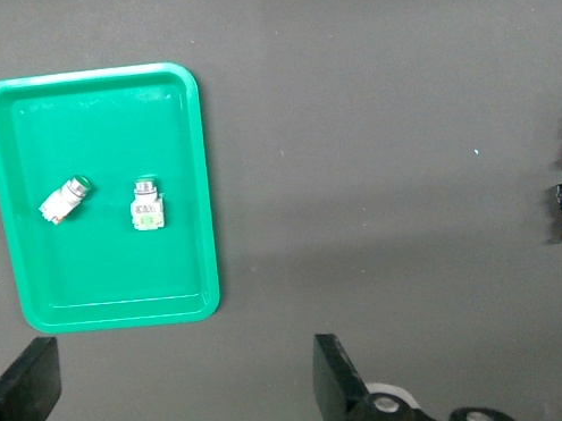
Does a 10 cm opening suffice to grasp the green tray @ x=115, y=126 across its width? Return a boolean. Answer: False
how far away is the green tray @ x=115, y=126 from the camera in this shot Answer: The depth is 55.7 cm.
